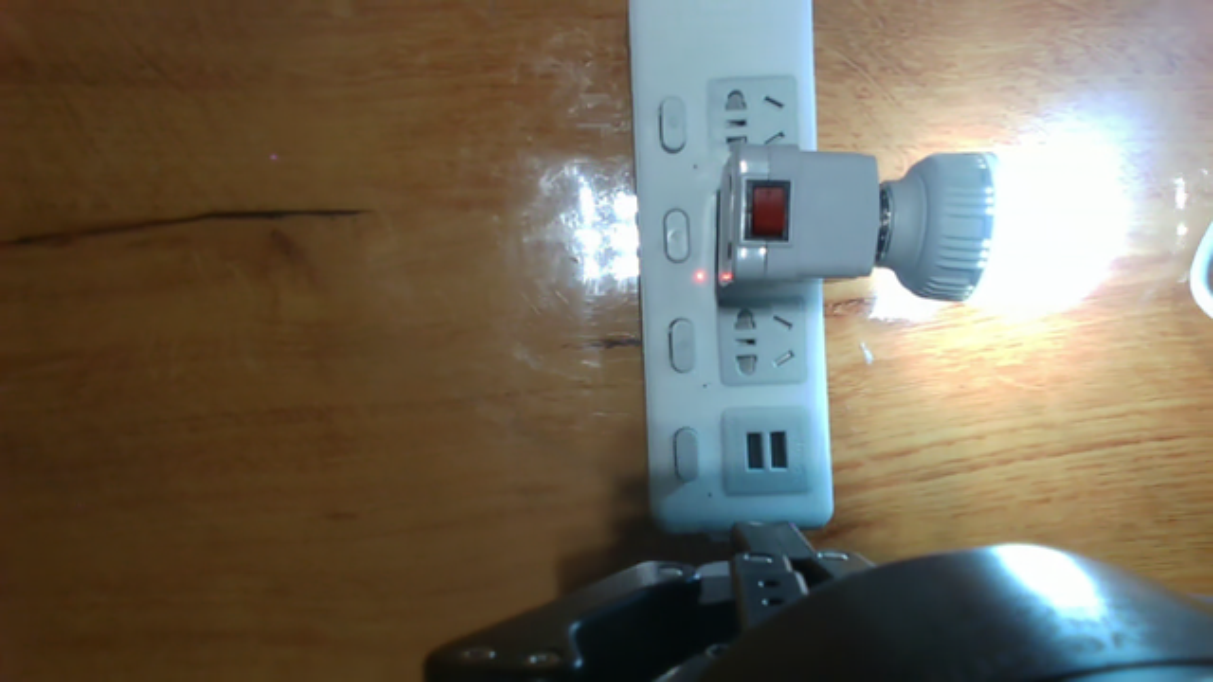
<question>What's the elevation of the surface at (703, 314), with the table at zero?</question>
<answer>30 millimetres</answer>
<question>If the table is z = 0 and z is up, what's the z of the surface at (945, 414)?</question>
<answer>0 millimetres</answer>
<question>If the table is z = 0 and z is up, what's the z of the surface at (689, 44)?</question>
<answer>30 millimetres</answer>
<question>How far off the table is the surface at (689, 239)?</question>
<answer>30 millimetres</answer>
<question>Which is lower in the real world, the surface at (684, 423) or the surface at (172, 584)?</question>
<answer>the surface at (172, 584)</answer>
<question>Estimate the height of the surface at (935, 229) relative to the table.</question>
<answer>91 millimetres</answer>
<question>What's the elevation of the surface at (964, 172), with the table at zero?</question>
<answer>90 millimetres</answer>
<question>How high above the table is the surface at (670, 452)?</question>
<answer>30 millimetres</answer>
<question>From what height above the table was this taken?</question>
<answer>360 millimetres</answer>
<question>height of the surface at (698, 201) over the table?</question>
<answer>30 millimetres</answer>
